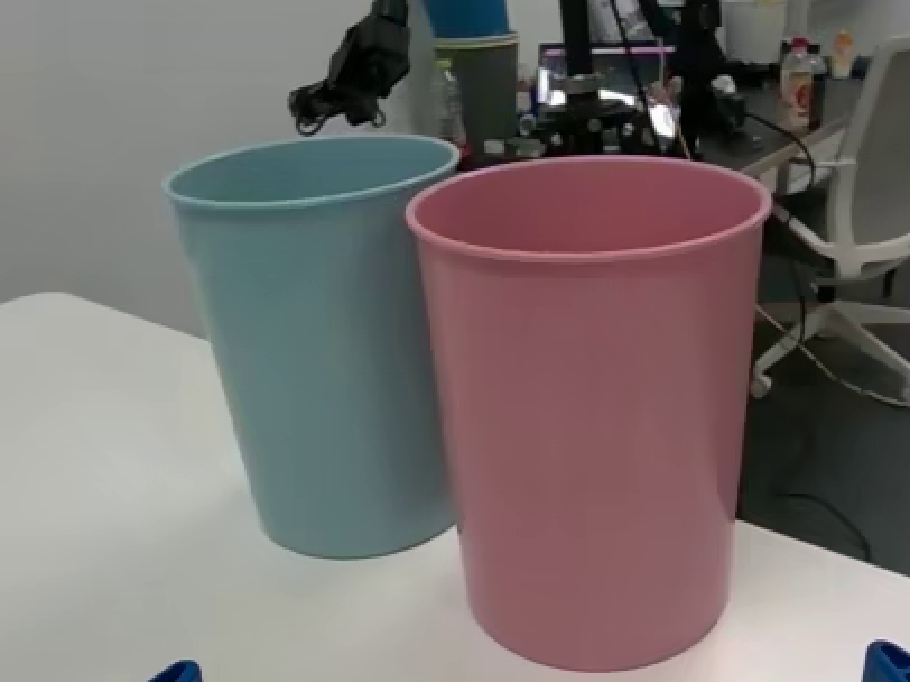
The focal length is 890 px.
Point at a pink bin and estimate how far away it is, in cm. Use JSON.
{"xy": [595, 398], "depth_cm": 36.4}
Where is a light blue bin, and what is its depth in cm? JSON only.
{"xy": [312, 342], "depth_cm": 46.4}
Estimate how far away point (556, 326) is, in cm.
34.9
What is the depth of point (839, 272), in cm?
224.3
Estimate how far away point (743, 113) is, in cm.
206.4
